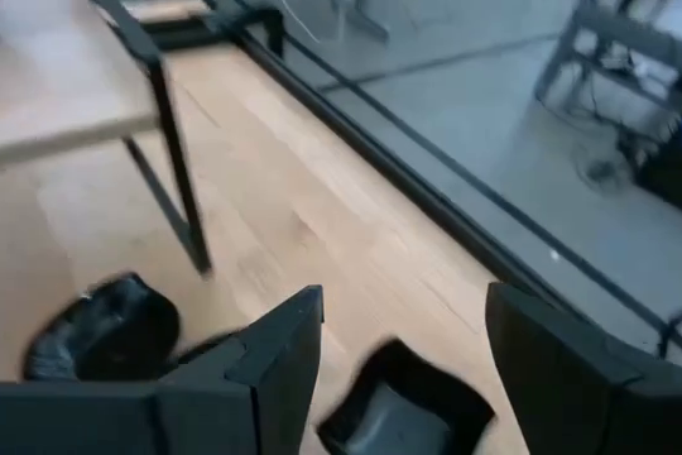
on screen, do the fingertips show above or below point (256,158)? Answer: below
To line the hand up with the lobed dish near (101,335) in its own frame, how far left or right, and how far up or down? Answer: 179 mm to the left / 100 mm down
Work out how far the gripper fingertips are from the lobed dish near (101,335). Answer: 240 mm
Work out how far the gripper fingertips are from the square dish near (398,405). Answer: 194 mm
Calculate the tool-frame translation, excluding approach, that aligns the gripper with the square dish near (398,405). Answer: 14 mm to the right / 152 mm down
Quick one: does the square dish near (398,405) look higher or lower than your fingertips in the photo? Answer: lower
